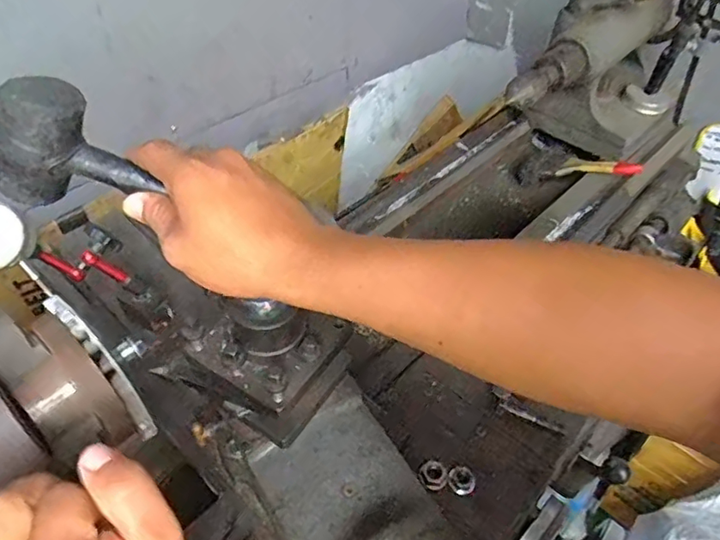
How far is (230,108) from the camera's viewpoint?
990 mm

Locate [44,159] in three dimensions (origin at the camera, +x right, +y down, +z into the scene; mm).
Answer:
(-197, -69, 345)

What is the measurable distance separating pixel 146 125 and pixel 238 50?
22.0cm

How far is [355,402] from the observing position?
1.602 feet

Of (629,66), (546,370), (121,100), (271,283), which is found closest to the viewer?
(546,370)

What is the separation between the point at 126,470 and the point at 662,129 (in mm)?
962

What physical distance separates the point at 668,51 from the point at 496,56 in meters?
0.514

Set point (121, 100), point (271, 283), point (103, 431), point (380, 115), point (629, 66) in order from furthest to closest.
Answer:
point (380, 115) → point (629, 66) → point (121, 100) → point (103, 431) → point (271, 283)

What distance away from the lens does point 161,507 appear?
0.290 metres

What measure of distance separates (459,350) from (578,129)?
0.739m

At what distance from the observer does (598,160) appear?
91.9 centimetres

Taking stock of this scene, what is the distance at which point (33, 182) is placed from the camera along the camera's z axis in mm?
356

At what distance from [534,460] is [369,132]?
3.071 ft

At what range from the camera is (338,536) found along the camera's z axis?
402 millimetres

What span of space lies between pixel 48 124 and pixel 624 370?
35.1cm

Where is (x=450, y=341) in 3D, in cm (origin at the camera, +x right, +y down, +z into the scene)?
(5.0, 4.0, 31.1)

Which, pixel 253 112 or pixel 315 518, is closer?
pixel 315 518

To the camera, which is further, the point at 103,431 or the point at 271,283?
the point at 103,431

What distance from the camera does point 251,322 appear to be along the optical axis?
1.308ft

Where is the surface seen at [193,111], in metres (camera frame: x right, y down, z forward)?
(-0.282, -0.269, 0.938)

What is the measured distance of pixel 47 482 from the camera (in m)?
0.292

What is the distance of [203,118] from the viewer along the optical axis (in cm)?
96.0

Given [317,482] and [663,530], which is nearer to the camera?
[317,482]
